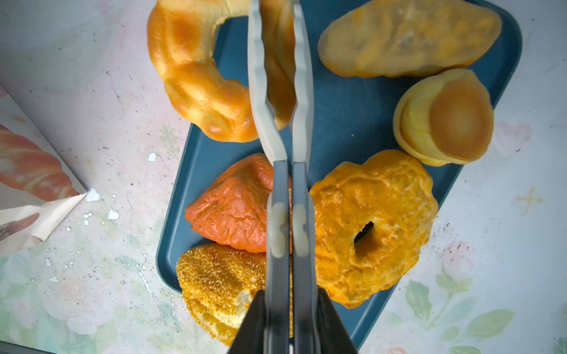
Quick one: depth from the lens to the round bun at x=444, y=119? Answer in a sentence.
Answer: It's 5.6 inches away.
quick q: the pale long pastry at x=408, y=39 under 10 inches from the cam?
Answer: yes
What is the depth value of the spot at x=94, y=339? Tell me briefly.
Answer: Roughly 11.6 inches.
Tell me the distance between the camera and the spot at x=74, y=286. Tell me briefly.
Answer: Approximately 11.1 inches.
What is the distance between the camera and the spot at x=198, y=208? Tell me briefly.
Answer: Estimated at 8.0 inches.
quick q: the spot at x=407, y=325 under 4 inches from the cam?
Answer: no
